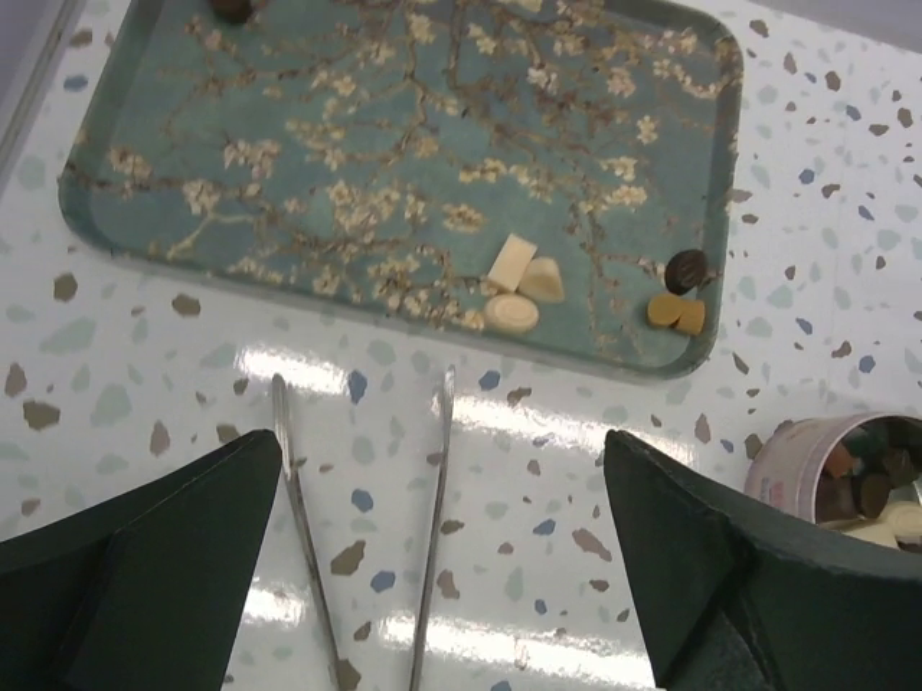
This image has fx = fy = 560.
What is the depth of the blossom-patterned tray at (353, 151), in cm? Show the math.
Physical span ≈ 45.3 cm
Opposite edges: (89, 109), (726, 198)
Apparent span = √((726 - 89)² + (198 - 109)²) = 643 px
Distance = focal length × physical span / apparent span = 560 × 45.3 / 643 = 39.5 cm
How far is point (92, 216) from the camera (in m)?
0.363
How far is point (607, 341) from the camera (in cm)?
39.6
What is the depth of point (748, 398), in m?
0.407
